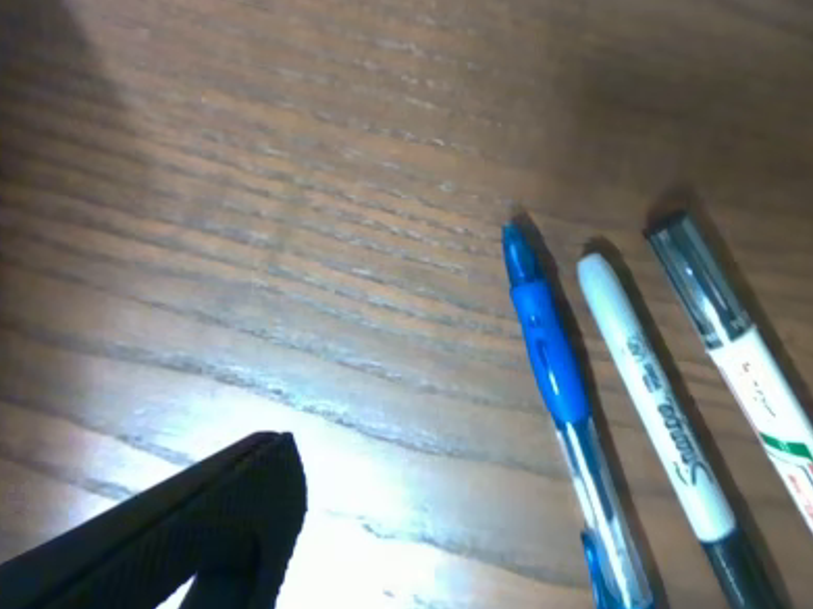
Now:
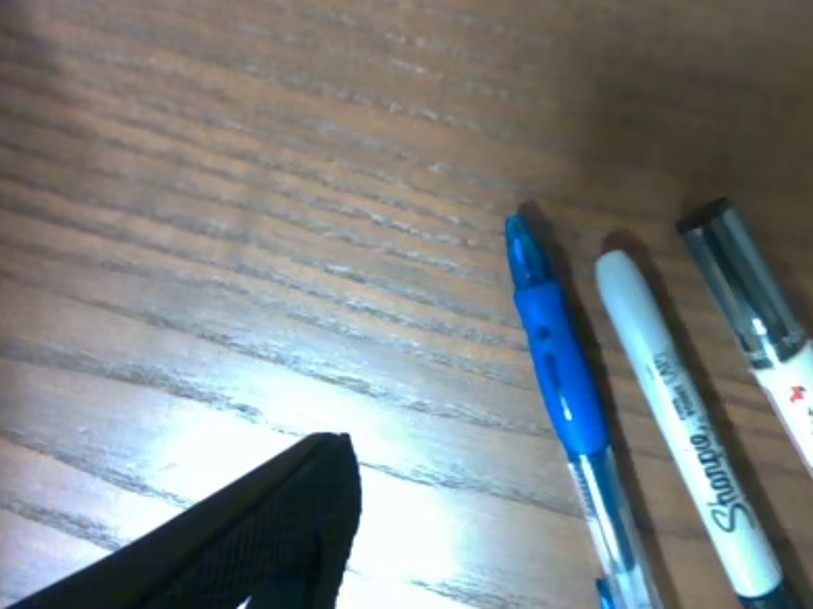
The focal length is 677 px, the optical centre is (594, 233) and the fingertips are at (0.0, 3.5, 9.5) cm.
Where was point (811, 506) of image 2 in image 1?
[760, 466]
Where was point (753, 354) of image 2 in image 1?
[708, 336]
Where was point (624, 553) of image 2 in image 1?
[605, 508]
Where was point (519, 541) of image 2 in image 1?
[514, 501]
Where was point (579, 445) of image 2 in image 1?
[565, 415]
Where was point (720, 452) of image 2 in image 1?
[683, 419]
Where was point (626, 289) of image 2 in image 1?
[603, 287]
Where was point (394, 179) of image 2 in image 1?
[408, 196]
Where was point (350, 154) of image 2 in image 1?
[371, 176]
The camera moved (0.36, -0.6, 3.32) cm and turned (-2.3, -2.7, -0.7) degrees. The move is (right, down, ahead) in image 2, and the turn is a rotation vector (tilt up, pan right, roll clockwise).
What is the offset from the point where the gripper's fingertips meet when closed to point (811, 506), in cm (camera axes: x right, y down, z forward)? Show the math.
Same point in image 1: (760, 466)
Lens distortion: small
With the camera's turn undone = (760, 466) rotated by (2.3, 2.7, 0.7) degrees = (789, 441)
Shift in y = 441 - 506 = -65 px
Pixels from centre = 441 - 233 = 208 px
Depth = (focal length × move down - pixels from centre × move ahead) / shift = (677 × (-0.6) - 208 × 3.32) / (-65) = (-406.2 - 690.56) / (-65) = -1096.76 / (-65) = 16.9 cm
Right of the camera = (x - centre x) × depth / focal length = (811 - 594) × 16.9 / 677 = 5.4 cm
Down from the camera = (y - centre y) × depth / focal length = (506 - 233) × 16.9 / 677 = 6.8 cm
From the fingertips = (right, down, depth) - fingertips = (5.4, 6.8, 16.9) - (0.0, 3.5, 9.5) = (5.4, 3.3, 7.4) cm
Between the fingers? no
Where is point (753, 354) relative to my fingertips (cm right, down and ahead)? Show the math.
Same point in image 1: (708, 336)
Lens distortion: small
With the camera's turn undone = (708, 336) rotated by (2.3, 2.7, 0.7) degrees = (739, 311)
Shift in y = 311 - 354 = -43 px
Pixels from centre = 311 - 233 = 78 px
Depth = (focal length × move down - pixels from centre × move ahead) / shift = (677 × (-0.6) - 78 × 3.32) / (-43) = (-406.2 - 258.96) / (-43) = -665.16 / (-43) = 15.5 cm
Right of the camera = (x - centre x) × depth / focal length = (753 - 594) × 15.5 / 677 = 3.6 cm
Down from the camera = (y - centre y) × depth / focal length = (354 - 233) × 15.5 / 677 = 2.8 cm
From the fingertips = (right, down, depth) - fingertips = (3.6, 2.8, 15.5) - (0.0, 3.5, 9.5) = (3.6, -0.7, 6.0) cm
Between the fingers? no
